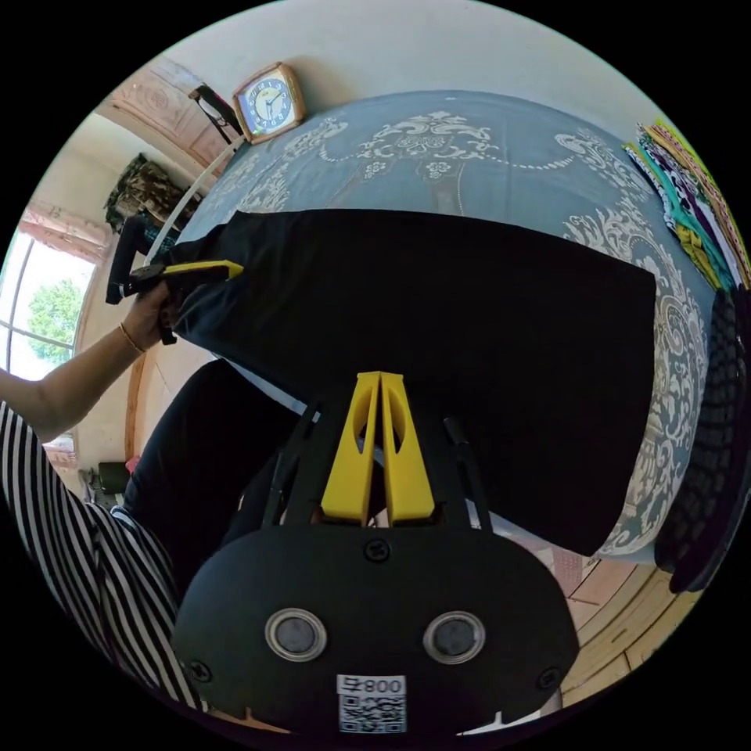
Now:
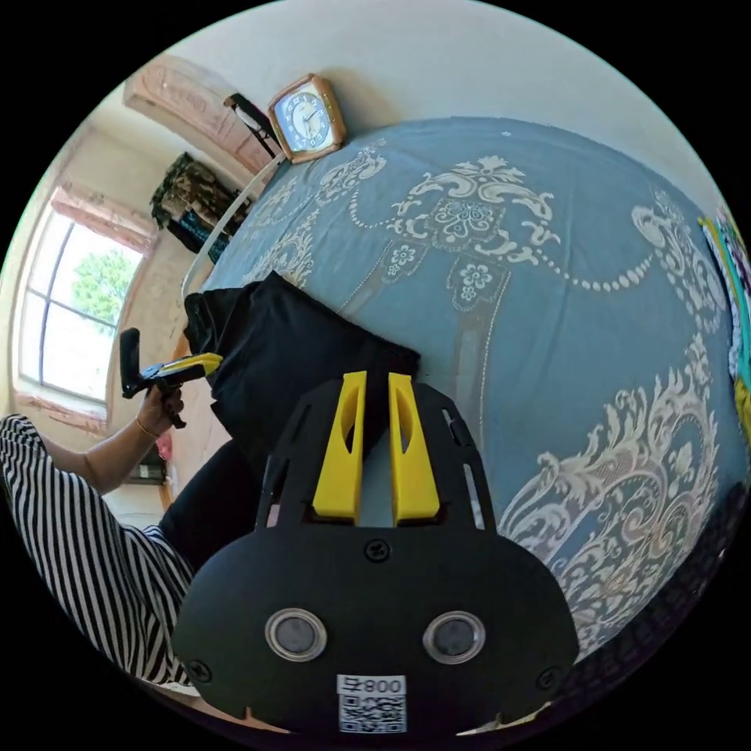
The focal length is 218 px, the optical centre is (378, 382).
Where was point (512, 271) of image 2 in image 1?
[465, 162]
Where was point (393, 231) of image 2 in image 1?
[363, 157]
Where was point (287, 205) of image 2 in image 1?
[252, 171]
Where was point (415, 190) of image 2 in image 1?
[378, 134]
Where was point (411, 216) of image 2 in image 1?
[377, 147]
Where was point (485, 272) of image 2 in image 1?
[445, 165]
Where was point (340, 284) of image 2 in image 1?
[320, 194]
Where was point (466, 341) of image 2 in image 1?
[441, 196]
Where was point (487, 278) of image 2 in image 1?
[447, 167]
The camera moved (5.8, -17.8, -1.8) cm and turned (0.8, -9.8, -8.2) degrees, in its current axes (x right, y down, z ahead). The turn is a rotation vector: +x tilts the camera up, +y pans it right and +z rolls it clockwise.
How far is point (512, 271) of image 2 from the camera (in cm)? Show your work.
Same point in image 1: (465, 162)
Lens distortion: too large to triangulate
Estimated depth ≈ 20.8 cm
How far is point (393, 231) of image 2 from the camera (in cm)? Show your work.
Same point in image 1: (363, 157)
Lens distortion: too large to triangulate
Estimated depth ≈ 30.2 cm
